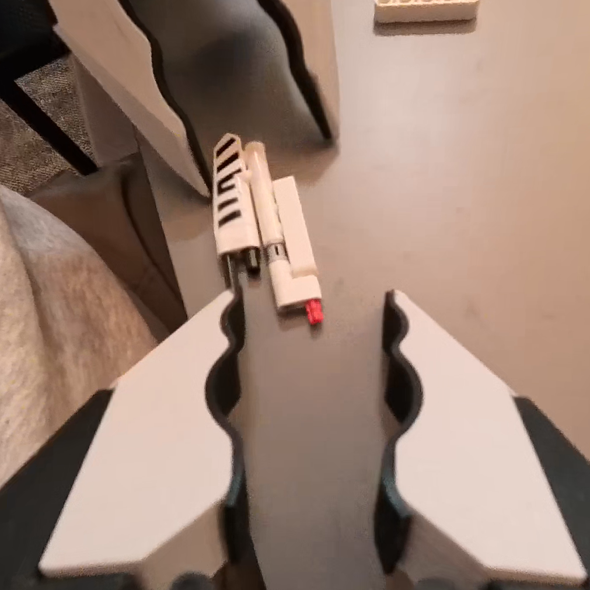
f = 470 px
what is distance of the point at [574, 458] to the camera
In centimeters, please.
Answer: 7.4 cm
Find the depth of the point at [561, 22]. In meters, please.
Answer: 0.182 m
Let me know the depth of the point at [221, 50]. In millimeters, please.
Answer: 205 mm
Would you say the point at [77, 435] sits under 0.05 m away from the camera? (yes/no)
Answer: no
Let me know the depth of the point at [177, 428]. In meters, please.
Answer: 0.082 m
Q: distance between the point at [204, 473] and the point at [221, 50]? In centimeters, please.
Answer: 18.4 cm
